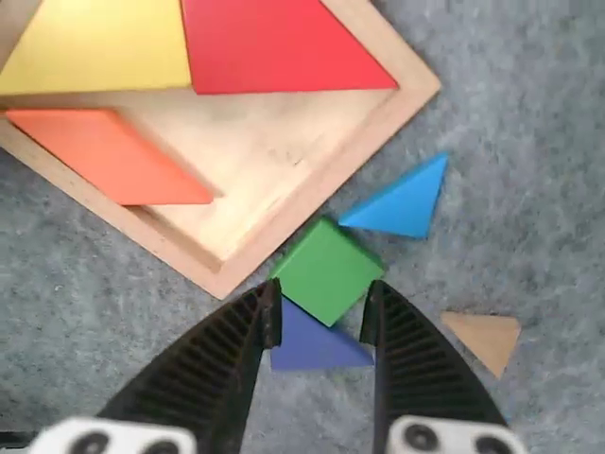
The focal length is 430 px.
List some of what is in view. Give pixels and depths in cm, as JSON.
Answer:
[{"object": "small tan triangle", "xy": [487, 337], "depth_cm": 20.2}, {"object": "dark blue triangle", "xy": [317, 344], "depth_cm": 19.4}, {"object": "orange parallelogram", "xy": [109, 156], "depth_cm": 16.1}, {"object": "square wooden tray", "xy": [397, 105], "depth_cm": 15.1}, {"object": "green square", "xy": [327, 270], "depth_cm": 18.0}, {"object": "light blue triangle", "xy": [401, 202], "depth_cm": 16.9}]

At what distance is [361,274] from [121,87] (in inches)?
4.56

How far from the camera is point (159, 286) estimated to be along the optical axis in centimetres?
19.4

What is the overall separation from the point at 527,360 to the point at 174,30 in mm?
212

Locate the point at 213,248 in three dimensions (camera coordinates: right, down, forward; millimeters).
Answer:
(-36, 11, 182)

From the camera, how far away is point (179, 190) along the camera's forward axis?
6.62 inches

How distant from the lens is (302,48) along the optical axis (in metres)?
0.142

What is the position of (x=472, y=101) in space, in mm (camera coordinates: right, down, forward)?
(65, -45, 160)

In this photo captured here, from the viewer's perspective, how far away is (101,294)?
196 mm

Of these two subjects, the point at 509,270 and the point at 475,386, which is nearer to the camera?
the point at 475,386

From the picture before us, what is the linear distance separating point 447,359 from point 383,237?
9.1cm

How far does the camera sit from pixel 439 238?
183 mm

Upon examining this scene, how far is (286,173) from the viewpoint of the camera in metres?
0.170

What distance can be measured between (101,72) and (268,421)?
183mm

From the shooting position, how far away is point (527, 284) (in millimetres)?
192

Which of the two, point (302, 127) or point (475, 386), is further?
point (302, 127)

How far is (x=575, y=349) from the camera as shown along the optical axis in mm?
208

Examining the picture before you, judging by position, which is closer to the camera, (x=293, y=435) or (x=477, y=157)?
(x=477, y=157)
